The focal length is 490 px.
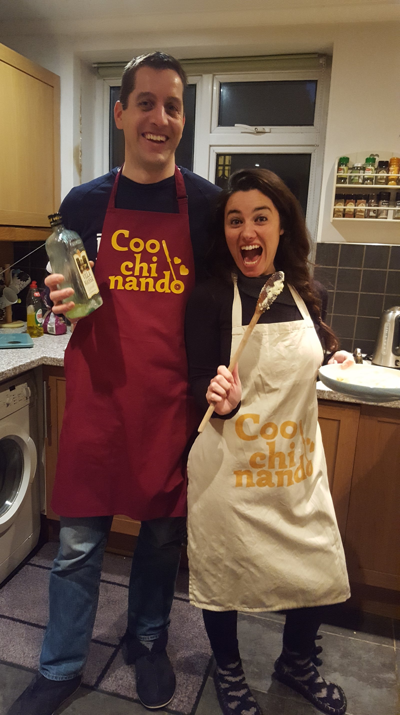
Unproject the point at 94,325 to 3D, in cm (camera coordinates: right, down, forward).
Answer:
(-26, -8, 121)

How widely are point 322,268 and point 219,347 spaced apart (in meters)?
1.17

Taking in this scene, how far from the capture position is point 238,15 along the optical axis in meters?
2.03

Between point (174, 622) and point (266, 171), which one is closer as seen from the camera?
point (266, 171)

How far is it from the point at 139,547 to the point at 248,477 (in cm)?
46

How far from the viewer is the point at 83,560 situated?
4.14ft

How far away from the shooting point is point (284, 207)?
114cm

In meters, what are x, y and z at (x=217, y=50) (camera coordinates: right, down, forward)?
(0.08, -1.38, 2.21)

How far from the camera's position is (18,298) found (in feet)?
8.16

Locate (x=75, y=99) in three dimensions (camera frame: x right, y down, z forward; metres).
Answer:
(-0.59, -1.23, 2.35)

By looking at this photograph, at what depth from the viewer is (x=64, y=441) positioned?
1.27 metres

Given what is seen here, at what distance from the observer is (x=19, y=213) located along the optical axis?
2137 mm

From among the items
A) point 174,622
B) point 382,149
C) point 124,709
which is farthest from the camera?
point 382,149

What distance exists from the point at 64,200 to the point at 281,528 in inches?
38.2

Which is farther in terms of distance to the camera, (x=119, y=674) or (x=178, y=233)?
(x=119, y=674)

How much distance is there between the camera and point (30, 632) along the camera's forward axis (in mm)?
1616

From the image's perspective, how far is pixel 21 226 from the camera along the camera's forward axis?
2168 mm

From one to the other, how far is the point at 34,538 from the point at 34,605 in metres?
0.33

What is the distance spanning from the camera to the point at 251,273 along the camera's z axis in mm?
1142

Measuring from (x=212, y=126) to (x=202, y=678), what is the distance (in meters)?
2.28

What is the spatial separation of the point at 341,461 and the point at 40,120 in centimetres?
194

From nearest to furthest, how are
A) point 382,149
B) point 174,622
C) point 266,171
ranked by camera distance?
point 266,171 → point 174,622 → point 382,149

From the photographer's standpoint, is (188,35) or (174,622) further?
(188,35)
